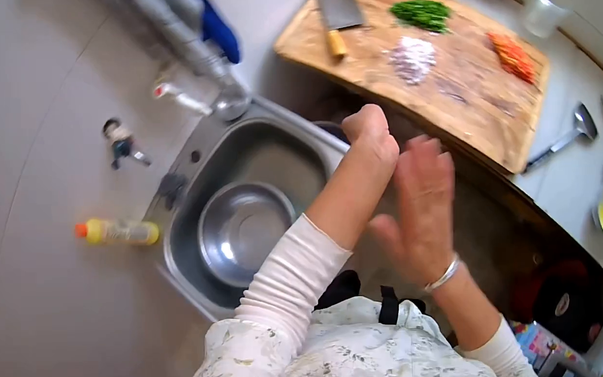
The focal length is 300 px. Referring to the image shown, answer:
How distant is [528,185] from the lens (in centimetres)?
56.4

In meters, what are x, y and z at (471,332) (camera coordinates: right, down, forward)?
(0.208, 0.172, 0.290)

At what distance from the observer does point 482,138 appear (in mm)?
577

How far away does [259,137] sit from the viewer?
741 millimetres

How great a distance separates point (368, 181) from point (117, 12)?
16.65 inches

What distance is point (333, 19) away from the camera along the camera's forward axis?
0.68m

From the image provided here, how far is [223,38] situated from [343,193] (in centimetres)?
43.2

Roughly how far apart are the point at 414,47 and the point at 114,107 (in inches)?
25.39

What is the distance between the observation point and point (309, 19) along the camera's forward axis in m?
0.71

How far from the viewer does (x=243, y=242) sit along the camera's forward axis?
0.76 meters

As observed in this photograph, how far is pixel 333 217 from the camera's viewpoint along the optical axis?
0.32m

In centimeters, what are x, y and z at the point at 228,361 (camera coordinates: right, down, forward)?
(-6.3, 15.0, 22.4)

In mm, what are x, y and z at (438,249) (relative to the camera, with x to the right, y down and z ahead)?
(145, 63, 289)

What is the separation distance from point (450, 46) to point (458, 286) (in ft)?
1.99

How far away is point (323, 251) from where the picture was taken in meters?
0.31

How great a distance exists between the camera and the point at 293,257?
31.3 centimetres
